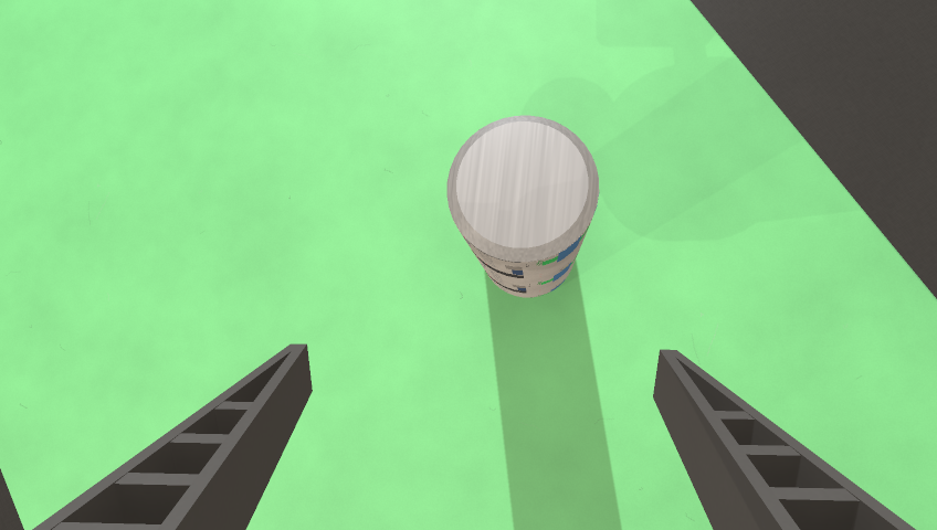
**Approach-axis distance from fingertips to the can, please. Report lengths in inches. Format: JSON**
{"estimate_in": 2.9}

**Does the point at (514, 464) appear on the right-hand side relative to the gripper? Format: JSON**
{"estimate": true}

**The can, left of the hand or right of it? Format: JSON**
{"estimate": "right"}

